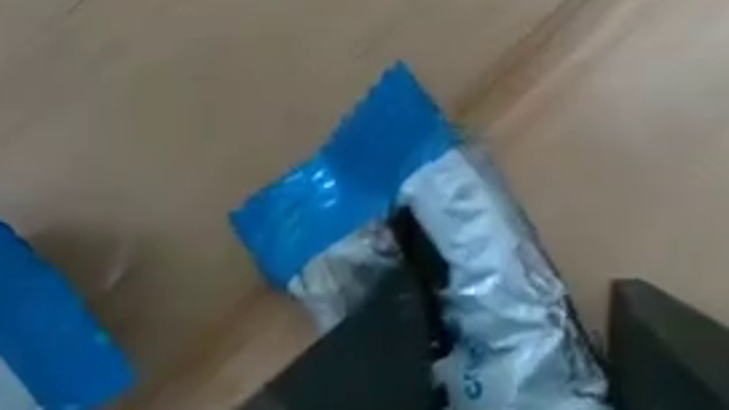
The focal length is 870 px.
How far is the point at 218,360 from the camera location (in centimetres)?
11.7

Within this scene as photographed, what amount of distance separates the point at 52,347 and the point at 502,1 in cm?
6.8

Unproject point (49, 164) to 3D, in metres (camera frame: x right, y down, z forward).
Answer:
(-0.040, -0.005, 0.116)

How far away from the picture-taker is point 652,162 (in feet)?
0.35

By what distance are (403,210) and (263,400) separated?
0.03 metres

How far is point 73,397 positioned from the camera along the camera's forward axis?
0.11 metres

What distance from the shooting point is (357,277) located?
98 mm

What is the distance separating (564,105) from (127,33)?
0.06m

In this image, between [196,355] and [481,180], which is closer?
[481,180]

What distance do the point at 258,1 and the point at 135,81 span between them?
0.062 feet

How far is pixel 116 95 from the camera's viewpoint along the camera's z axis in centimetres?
11.3

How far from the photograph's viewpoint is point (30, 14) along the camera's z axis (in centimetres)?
11.3

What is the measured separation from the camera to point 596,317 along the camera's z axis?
111 mm

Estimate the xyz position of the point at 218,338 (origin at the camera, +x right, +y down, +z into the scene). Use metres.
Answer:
(-0.019, 0.017, 0.116)

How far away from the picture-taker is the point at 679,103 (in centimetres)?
10.6

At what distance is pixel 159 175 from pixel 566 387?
58 millimetres

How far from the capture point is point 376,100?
10.0 cm

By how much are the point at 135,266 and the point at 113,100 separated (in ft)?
0.07

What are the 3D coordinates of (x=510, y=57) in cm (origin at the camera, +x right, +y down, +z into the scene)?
(1.8, -1.9, 10.7)
